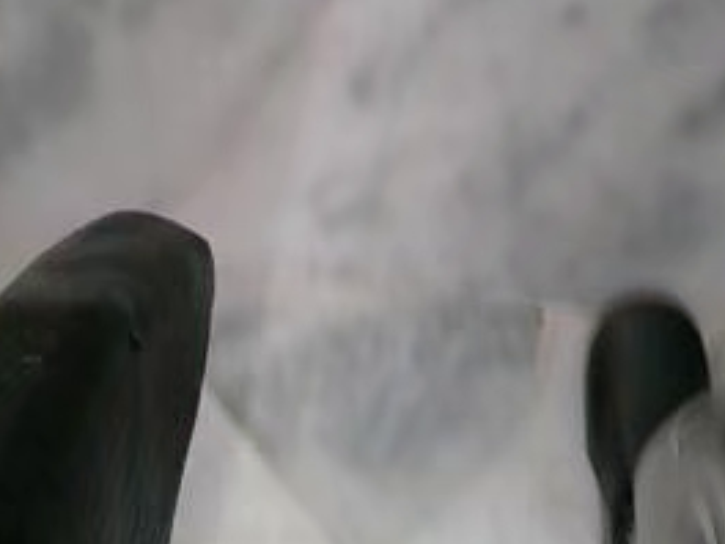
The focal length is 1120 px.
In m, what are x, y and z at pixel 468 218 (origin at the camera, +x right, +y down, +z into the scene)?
(0.062, -0.031, 0.634)

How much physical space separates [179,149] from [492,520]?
27.9 cm

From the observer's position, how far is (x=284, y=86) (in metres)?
0.647

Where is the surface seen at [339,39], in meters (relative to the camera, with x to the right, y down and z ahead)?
(-0.012, -0.134, 0.641)

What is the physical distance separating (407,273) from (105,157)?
0.190 meters

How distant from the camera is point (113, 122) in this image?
66.3 centimetres

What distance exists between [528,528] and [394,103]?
25.4 centimetres

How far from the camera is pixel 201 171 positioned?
2.154 ft

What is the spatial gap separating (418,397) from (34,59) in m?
0.301

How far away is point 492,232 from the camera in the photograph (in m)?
0.633

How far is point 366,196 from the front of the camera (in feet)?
2.109

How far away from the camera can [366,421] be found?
2.126ft

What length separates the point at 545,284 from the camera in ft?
2.066

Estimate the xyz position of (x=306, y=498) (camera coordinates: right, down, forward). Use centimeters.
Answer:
(-3.1, 12.9, 65.5)

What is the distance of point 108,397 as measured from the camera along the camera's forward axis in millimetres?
74

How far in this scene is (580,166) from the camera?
0.624 metres
